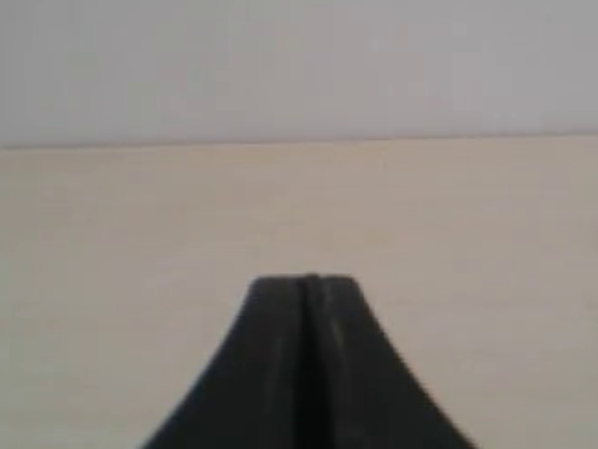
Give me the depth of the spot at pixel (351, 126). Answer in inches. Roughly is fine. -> 26 inches.
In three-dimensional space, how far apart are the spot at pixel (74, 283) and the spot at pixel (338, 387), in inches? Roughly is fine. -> 19 inches.
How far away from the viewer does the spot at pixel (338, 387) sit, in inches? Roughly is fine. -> 4 inches.
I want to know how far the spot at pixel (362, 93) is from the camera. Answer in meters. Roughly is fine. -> 0.65 meters.
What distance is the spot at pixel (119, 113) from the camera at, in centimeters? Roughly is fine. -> 68 centimeters.
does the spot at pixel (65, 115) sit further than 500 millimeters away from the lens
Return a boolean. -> True
